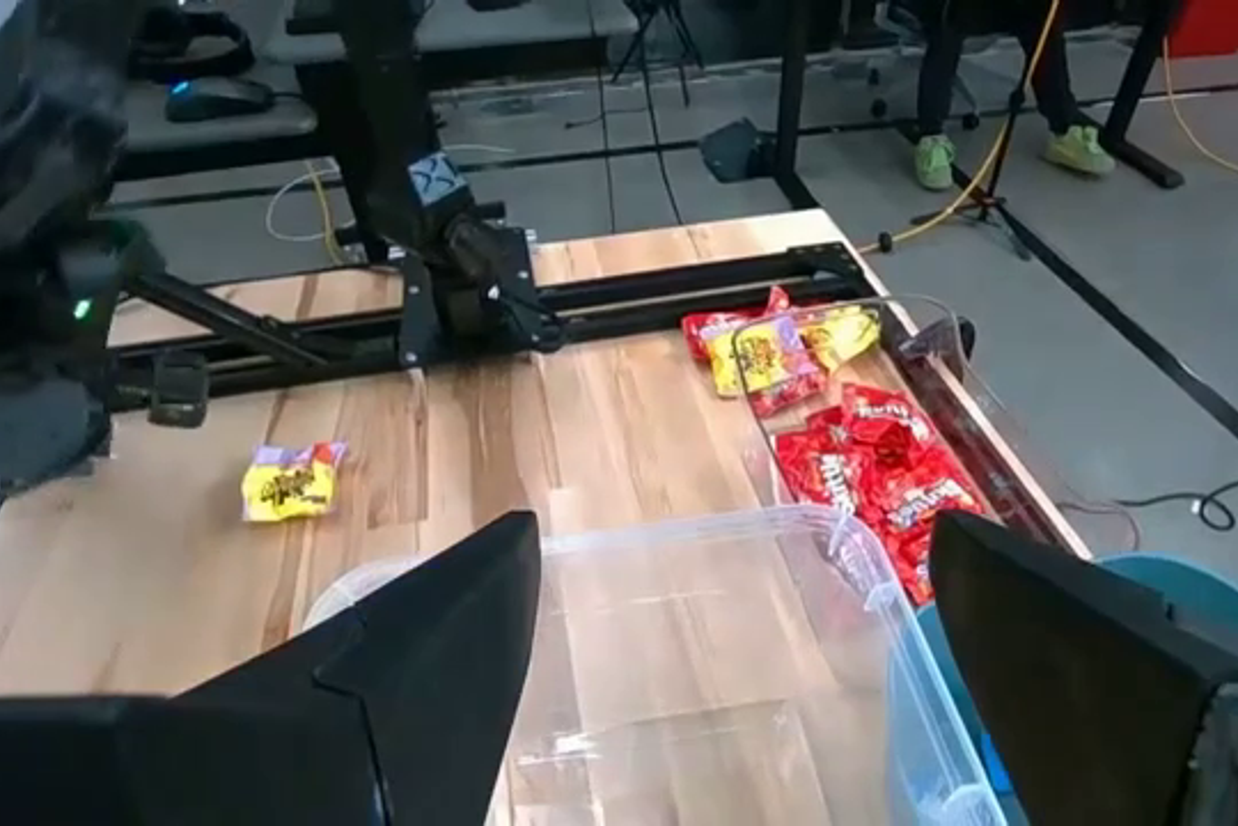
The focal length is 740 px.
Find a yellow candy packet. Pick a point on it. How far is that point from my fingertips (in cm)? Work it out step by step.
Where the fingertips would meet: pixel (746, 538), depth ~ 10.9 cm
Yellow candy packet: pixel (290, 473), depth ~ 55.5 cm
Forward = object depth - fingertip depth = 55.5 - 10.9 = 44.6 cm
Right of the fingertips ~ -30.0 cm
Down from the fingertips ~ 2.8 cm
Total distance = sqrt(forward**2 + right**2 + down**2) = sqrt(44.6**2 + (-30.0)**2 + 2.8**2) = 53.8 cm
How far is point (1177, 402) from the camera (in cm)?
186.5
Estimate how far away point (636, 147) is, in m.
2.930
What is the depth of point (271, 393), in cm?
64.4
